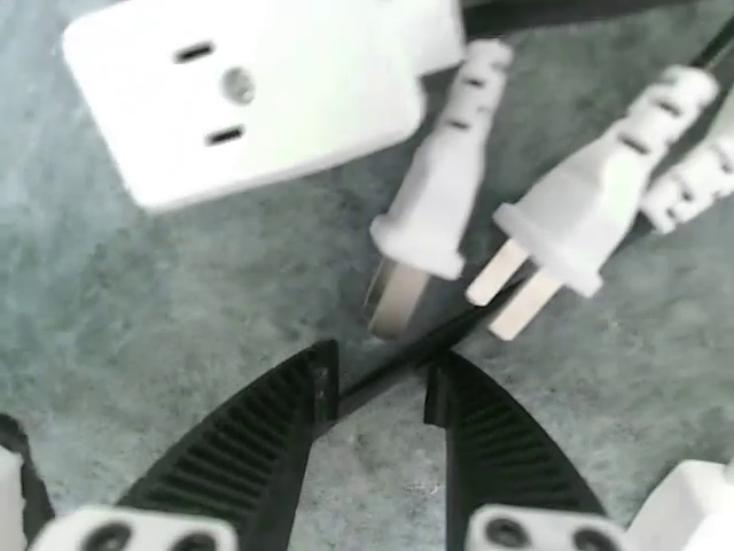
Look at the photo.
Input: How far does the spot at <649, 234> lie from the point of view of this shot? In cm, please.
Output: 11.4 centimetres.
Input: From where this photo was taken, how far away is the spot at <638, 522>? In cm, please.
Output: 14.5 centimetres.
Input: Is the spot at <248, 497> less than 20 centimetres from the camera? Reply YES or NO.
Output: YES.
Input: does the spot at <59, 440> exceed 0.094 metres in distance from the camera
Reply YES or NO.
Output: YES.
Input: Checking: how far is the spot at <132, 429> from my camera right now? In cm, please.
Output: 14.0 centimetres.
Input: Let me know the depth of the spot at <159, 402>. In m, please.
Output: 0.136 metres.
